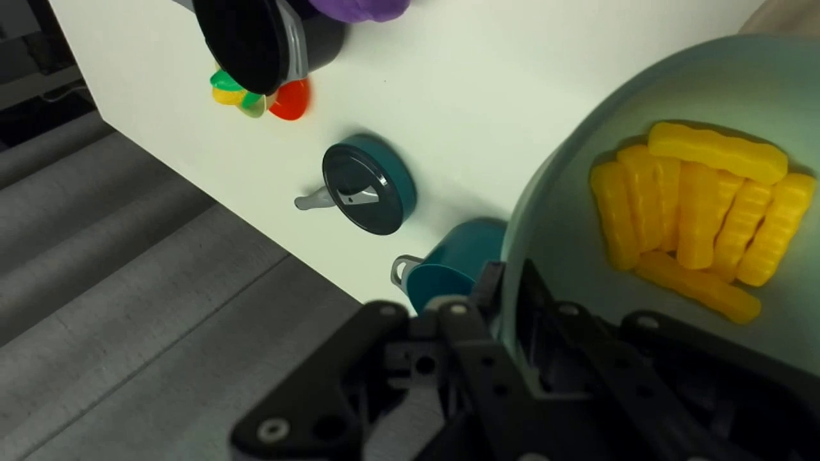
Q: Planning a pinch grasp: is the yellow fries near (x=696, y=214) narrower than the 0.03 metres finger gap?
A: No.
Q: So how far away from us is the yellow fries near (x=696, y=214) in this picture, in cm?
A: 19 centimetres.
